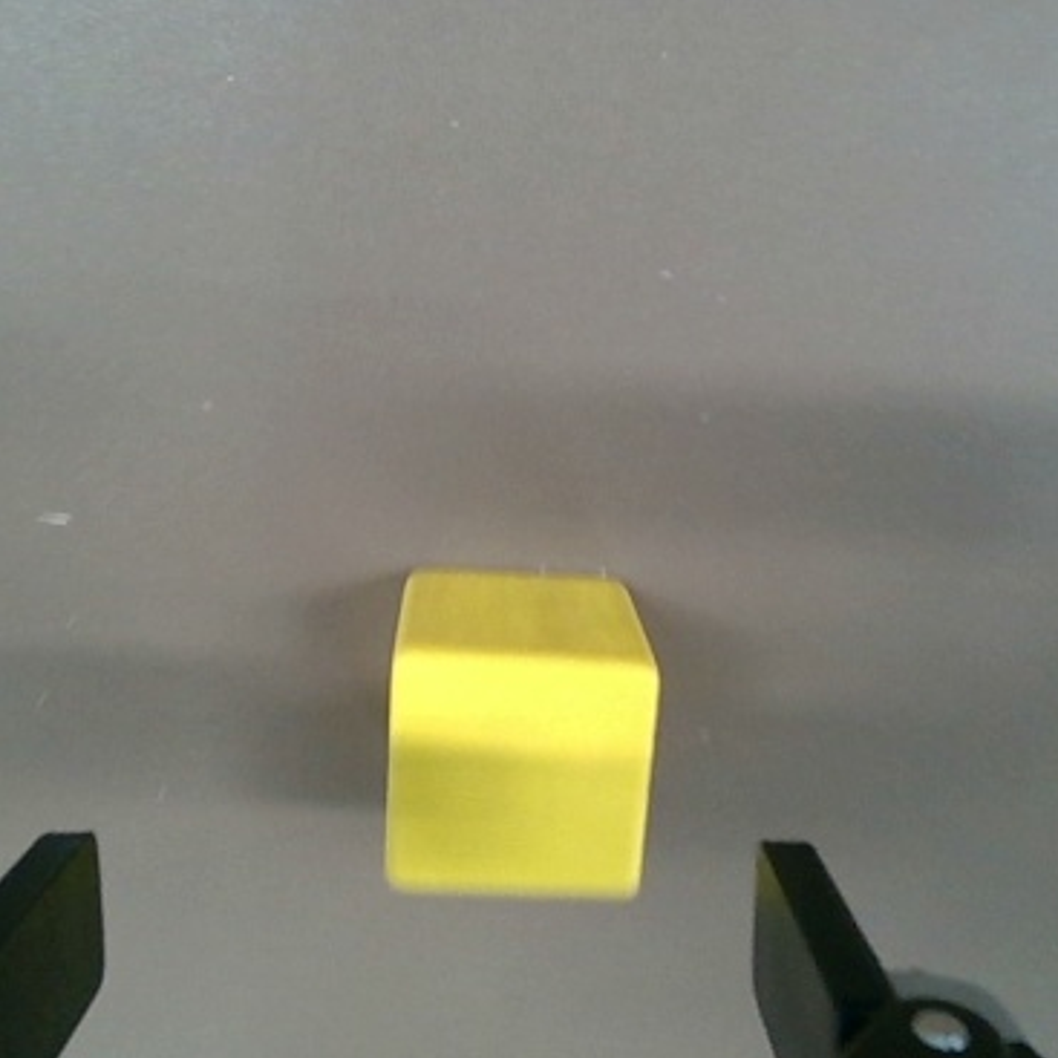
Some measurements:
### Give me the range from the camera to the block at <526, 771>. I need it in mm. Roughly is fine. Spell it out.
Two hundred seven millimetres.

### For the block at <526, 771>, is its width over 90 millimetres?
No.

